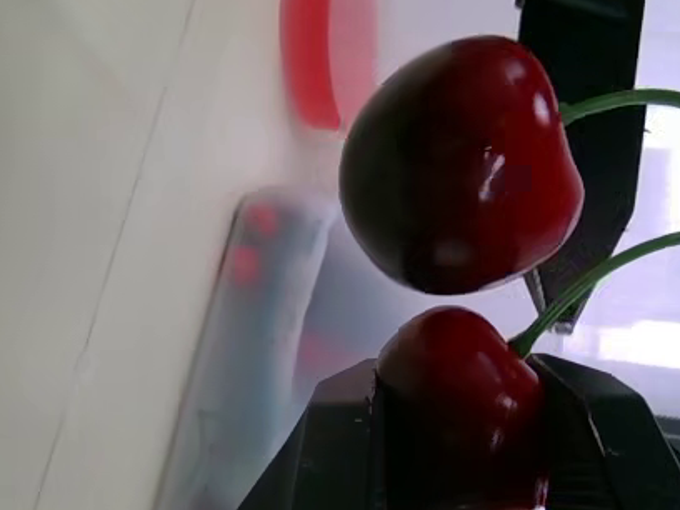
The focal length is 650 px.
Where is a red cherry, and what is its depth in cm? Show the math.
Location: (459, 179)
Edge pixels: (419, 57), (489, 283)
Size in pixels = sqrt((489 - 419)**2 + (283 - 57)**2) = 237 px
True size ~ 3.0 cm
Depth = focal length * true size / size in pixels = 650 * 3.0 / 237 = 8.2 cm
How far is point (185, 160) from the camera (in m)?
0.377
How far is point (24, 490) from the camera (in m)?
0.278
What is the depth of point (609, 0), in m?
0.141
